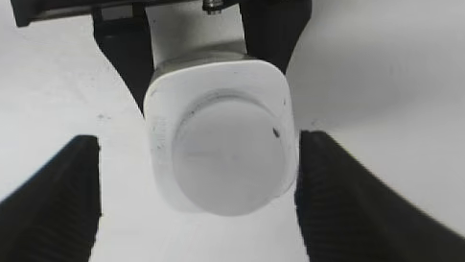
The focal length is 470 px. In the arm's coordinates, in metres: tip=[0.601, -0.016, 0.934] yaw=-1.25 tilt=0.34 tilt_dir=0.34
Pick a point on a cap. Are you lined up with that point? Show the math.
Cap: pixel (225, 153)
Where the gripper would land: (199, 144)
Gap right in the image ≈ 0.009 m
Gap up in the image ≈ -0.003 m
Image right, in the arm's axes = (cos(yaw), sin(yaw)) = (cos(-1.25), sin(-1.25)) = (0.315, -0.949)
Image up, in the arm's axes = (-sin(yaw), cos(yaw)) = (0.949, 0.315)
Move = gap right × image right + gap up × image up = 0.009 × (0.315, -0.949) + (-0.003) × (0.949, 0.315) = (0.000, -0.009) m
Target = tip + move = (0.601, -0.016) + (0.000, -0.009) = (0.601, -0.025) m
Length of the move = √(0.000² + (-0.009)²) = 0.009 m
Lined up (within 0.02 m)? 0.009 < 0.02, so yes
